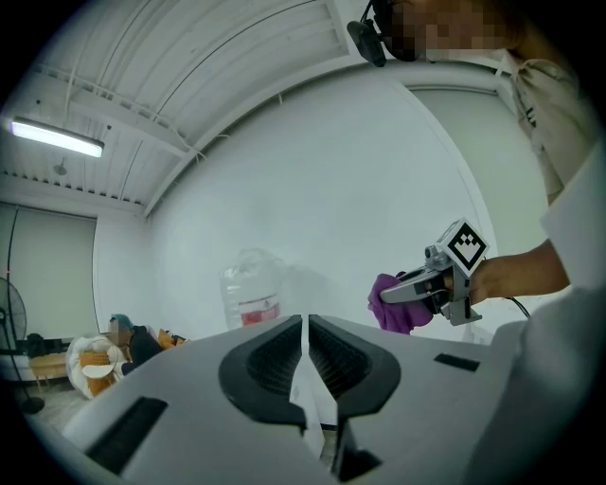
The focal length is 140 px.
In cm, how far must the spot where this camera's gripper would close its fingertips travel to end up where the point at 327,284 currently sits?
64.0

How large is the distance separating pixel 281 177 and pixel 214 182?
77.9cm

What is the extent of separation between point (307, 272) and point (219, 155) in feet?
4.75

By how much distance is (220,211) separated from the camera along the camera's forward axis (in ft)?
3.58

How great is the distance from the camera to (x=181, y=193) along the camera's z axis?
1.47 metres

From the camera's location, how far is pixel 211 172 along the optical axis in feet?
4.01

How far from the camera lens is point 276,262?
0.64 m

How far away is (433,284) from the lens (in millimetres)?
170

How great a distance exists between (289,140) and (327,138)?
0.28 m

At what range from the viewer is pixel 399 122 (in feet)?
2.05

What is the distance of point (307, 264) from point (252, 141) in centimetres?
113.4

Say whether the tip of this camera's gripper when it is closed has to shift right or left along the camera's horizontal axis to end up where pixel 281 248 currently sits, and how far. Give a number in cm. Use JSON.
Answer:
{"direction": "left", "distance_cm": 13.7}

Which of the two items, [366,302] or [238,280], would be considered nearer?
[238,280]

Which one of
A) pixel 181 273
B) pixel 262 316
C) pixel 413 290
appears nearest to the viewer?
pixel 413 290

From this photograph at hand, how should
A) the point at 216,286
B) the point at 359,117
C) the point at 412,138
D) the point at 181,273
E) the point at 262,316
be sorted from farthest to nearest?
the point at 181,273
the point at 216,286
the point at 359,117
the point at 412,138
the point at 262,316

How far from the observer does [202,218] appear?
1.19 metres

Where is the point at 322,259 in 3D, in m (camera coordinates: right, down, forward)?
(0.099, 0.087, 0.741)

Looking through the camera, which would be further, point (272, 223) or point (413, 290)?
point (272, 223)

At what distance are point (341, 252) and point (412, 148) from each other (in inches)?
28.39

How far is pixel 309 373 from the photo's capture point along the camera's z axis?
0.68m

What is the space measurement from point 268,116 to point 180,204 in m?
1.46

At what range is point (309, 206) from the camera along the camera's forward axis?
0.80 m

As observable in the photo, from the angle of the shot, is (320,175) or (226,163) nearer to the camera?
(320,175)

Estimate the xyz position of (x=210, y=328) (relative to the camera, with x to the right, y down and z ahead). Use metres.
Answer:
(-0.820, 0.759, 1.021)

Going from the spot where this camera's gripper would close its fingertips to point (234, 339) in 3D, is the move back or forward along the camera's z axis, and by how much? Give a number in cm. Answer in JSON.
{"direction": "back", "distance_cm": 4.1}

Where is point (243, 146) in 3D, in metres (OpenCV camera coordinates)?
(-0.532, -0.860, 1.081)

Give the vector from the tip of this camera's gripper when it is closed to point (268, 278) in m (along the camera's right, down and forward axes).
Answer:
(-0.159, 0.104, 0.484)
